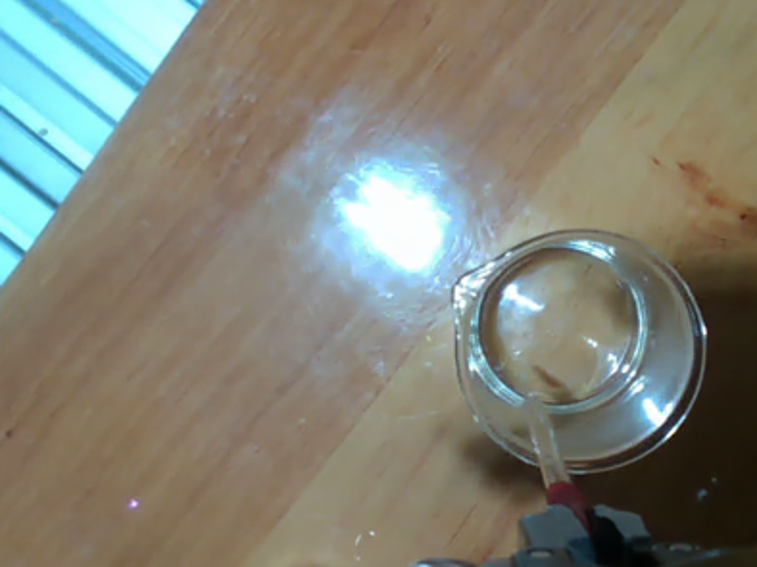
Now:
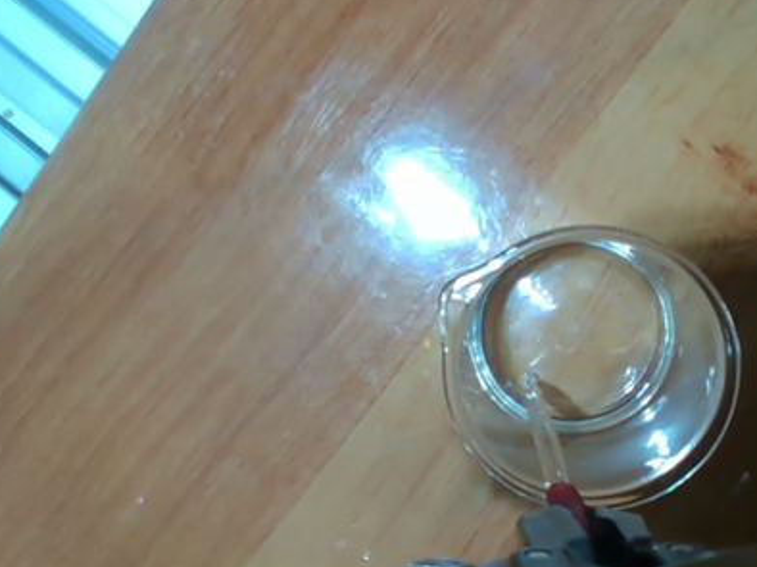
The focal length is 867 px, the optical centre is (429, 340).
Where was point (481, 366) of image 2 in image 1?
[478, 356]
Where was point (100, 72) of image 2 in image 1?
[133, 95]
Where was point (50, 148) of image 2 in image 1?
[85, 164]
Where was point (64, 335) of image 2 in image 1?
[96, 333]
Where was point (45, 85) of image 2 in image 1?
[81, 106]
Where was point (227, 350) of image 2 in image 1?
[247, 346]
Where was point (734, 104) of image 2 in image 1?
[697, 127]
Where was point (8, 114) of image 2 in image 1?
[43, 132]
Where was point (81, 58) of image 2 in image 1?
[115, 83]
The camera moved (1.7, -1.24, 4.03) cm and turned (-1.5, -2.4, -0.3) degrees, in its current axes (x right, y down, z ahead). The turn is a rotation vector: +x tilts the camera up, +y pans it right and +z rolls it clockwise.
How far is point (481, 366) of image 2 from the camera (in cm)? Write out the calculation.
Same point in image 1: (478, 356)
Lens distortion: small
Without the rotation = (478, 356) rotated by (1.5, 2.4, 0.3) degrees = (515, 334)
Disparity in x = 515 - 481 = 34 px
Pixels from centre = 515 - 429 = 86 px
Depth = (focal length × move right - pixels from centre × move ahead) / disparity = (867 × 1.7 - 86 × 4.03) / 34 = (1473.9 - 346.58) / 34 = 1127.32 / 34 = 33.2 cm
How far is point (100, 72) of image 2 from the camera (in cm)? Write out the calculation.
Same point in image 1: (133, 95)
Lens distortion: small
Without the rotation = (133, 95) rotated by (1.5, 2.4, 0.3) degrees = (172, 72)
Disparity in x = 172 - 100 = 72 px
Pixels from centre = 172 - 429 = -257 px
Depth = (focal length × move right - pixels from centre × move ahead) / disparity = (867 × 1.7 - (-257) × 4.03) / 72 = (1473.9 - (-1035.71)) / 72 = 2509.61 / 72 = 34.9 cm
